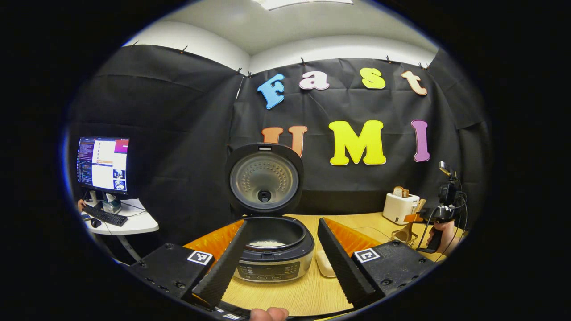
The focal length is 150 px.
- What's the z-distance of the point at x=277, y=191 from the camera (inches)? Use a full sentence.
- As far as I can tell, the point at x=277, y=191 is 16.2 inches from the camera.
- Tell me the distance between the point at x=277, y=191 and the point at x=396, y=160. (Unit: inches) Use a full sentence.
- From the point at x=277, y=191 to the point at x=396, y=160 it is 27.6 inches.
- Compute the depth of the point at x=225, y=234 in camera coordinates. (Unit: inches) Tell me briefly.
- The depth of the point at x=225, y=234 is 4.3 inches.
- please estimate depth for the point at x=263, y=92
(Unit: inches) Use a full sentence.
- The distance from the camera to the point at x=263, y=92 is 42.1 inches.
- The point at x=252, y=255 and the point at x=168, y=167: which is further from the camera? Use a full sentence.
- Of the pair the point at x=252, y=255 and the point at x=168, y=167, the one farther out is the point at x=168, y=167.
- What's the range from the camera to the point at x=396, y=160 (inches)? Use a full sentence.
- Looking through the camera, the point at x=396, y=160 is about 24.5 inches away.
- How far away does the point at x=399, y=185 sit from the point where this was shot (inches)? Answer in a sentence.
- The camera's distance to the point at x=399, y=185 comes out to 24.2 inches.
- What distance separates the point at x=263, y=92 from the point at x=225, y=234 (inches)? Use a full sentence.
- Measured in 3D, the distance from the point at x=263, y=92 to the point at x=225, y=234 is 48.0 inches.
